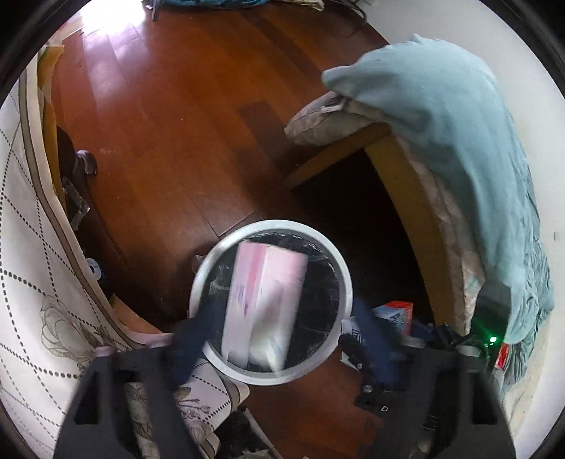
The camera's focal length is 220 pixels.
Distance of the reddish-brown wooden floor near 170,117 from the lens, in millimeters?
473 mm
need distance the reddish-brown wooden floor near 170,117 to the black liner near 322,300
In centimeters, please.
60.4 cm
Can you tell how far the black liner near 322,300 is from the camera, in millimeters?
379 mm
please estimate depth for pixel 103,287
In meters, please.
0.323 m
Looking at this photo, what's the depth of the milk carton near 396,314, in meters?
0.192 m
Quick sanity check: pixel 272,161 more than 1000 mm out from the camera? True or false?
false
